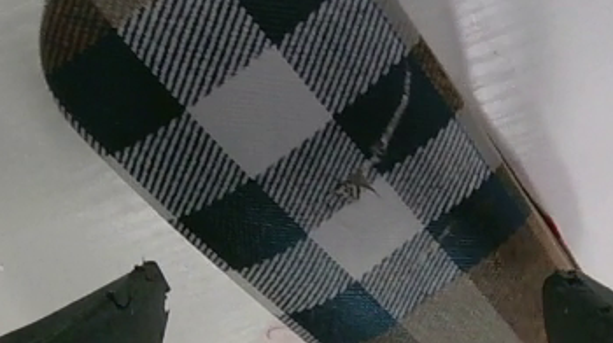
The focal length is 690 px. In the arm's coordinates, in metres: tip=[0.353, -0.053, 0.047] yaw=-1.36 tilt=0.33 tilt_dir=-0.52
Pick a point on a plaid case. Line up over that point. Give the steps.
Plaid case: pixel (228, 48)
Going straight down, the gripper lands at: (357, 283)
Error right in the image ≈ -0.019 m
Error up in the image ≈ 0.057 m
Image right, in the arm's axes = (cos(yaw), sin(yaw)) = (cos(-1.36), sin(-1.36)) = (0.209, -0.978)
Image up, in the arm's axes = (-sin(yaw), cos(yaw)) = (0.978, 0.209)
Move = error right * image right + error up * image up = -0.019 * (0.209, -0.978) + 0.057 * (0.978, 0.209) = (0.052, 0.030) m
Target = tip + move = (0.353, -0.053) + (0.052, 0.030) = (0.405, -0.023) m
Length of the move = sqrt(0.052^2 + 0.030^2) = 0.060 m
Lined up before the move (within 0.02 m)? 0.060 >= 0.02, so no
